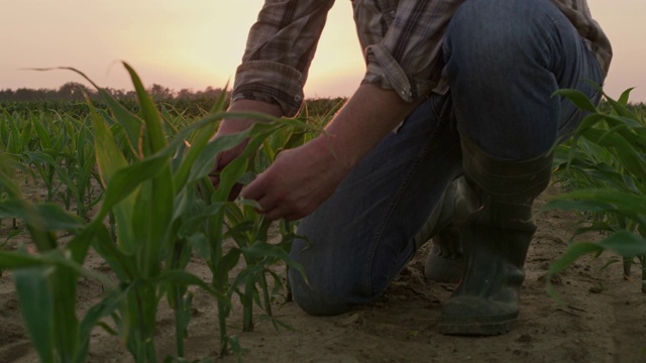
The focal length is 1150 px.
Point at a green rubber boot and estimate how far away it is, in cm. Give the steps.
Position in the image: (494, 242)
Opposite edges: (475, 335), (510, 161)
Span in the image = √((510 − 475)² + (335 − 161)²) = 177 px
Physical span ≈ 37.9 cm
Distance = focal length × physical span / span in the image = 1150 × 37.9 / 177 = 246.2 cm
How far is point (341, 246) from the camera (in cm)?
263.0
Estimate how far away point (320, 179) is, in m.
2.03
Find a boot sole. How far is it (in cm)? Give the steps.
Position in the image: (477, 325)
Opposite edges: (439, 327), (515, 323)
Span in the image = √((515 − 439)² + (327 − 323)²) = 76 px
Physical span ≈ 15.7 cm
Distance = focal length × physical span / span in the image = 1150 × 15.7 / 76 = 237.6 cm
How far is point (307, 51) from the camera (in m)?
2.63
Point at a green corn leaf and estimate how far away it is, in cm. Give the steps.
Position in the image: (147, 115)
Opposite edges: (126, 63), (158, 150)
Span in the image = √((158 − 126)² + (150 − 63)²) = 93 px
Physical span ≈ 14.1 cm
Distance = focal length × physical span / span in the image = 1150 × 14.1 / 93 = 174.4 cm
